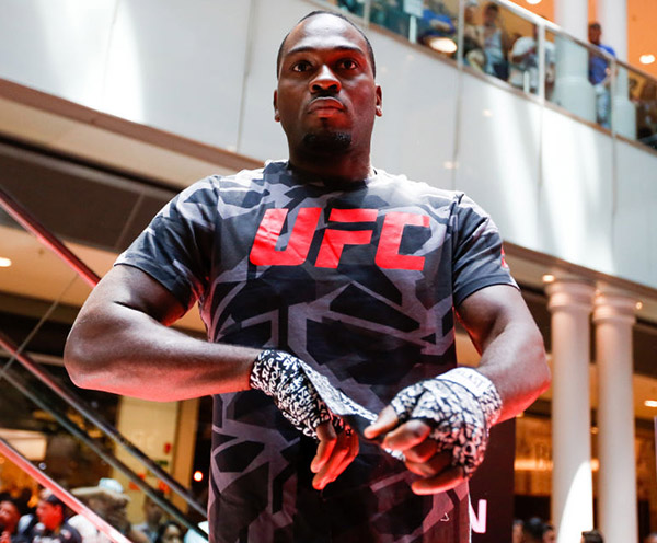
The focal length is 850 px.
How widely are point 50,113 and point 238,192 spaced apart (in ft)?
18.3

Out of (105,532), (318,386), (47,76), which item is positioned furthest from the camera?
(47,76)

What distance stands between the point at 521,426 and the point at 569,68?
289 inches

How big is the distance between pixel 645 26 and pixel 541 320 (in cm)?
854

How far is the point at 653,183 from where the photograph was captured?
33.6 feet

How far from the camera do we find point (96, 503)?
12.0 feet

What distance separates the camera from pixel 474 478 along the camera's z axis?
371 centimetres

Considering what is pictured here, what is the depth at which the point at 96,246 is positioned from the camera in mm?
6883

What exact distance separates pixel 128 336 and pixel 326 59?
1.63ft

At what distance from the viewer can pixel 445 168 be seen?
8.17 m

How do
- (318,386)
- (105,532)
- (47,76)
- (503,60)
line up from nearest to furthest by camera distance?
(318,386) → (105,532) → (47,76) → (503,60)

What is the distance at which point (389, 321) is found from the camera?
1.08m

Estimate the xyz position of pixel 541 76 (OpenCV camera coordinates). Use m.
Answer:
(2.29, -2.10, 9.09)

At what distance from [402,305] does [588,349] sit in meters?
9.18

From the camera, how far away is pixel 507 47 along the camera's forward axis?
8.70m

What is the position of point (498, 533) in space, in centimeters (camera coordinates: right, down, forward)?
(76, 117, 379)

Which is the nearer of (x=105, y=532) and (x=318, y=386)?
(x=318, y=386)

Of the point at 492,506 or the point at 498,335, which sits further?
the point at 492,506

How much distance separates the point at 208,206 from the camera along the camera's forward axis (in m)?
1.19

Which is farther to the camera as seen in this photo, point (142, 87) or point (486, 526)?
point (142, 87)

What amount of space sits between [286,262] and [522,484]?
14723 millimetres

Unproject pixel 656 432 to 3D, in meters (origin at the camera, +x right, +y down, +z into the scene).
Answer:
(1.72, 0.85, 4.44)

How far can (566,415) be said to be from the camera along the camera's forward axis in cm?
934
